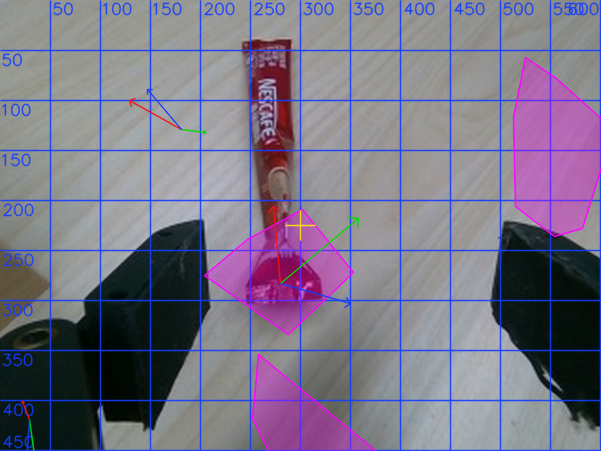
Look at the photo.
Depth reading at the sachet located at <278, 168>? About 17 cm.
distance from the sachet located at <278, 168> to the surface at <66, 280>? About 9 cm.
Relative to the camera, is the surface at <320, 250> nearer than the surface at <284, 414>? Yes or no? No.
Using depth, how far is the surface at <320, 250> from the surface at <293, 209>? About 2 cm.
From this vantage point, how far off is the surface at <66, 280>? About 16 cm.
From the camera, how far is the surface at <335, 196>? About 18 cm.
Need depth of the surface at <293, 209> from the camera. About 18 cm.
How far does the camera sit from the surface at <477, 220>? About 18 cm.
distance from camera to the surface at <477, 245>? About 18 cm.
